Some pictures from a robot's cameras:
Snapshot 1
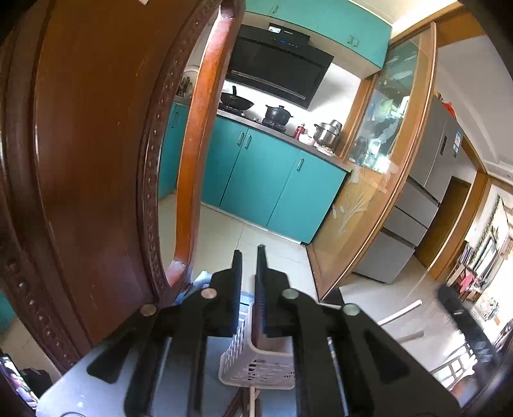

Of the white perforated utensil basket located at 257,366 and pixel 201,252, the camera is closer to the white perforated utensil basket located at 257,366.
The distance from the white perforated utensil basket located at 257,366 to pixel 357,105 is 2.12m.
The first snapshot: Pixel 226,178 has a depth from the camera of 1.52m.
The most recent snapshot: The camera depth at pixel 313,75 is 1.37m.
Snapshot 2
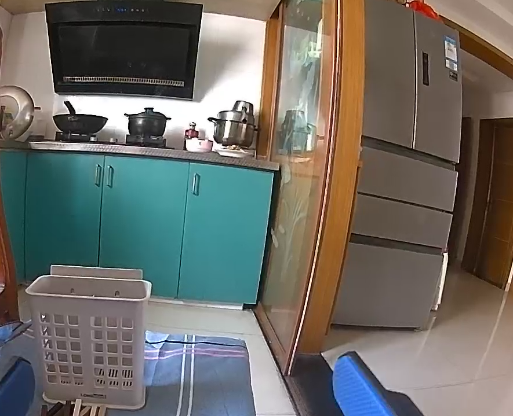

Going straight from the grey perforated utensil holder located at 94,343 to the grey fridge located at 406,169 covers 1.72m.
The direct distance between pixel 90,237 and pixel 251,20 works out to 1.72m.
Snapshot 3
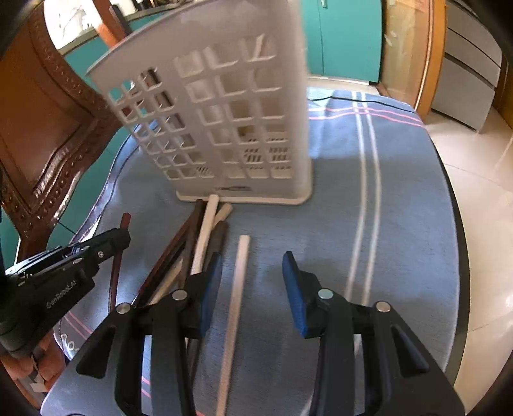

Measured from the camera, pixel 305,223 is 0.15m away.
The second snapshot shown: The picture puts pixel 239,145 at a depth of 2.06m.
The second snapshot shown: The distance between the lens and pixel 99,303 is 0.35m.
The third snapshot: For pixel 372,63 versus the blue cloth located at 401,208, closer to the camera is the blue cloth located at 401,208.
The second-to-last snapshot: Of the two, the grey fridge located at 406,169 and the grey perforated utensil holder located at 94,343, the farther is the grey fridge.
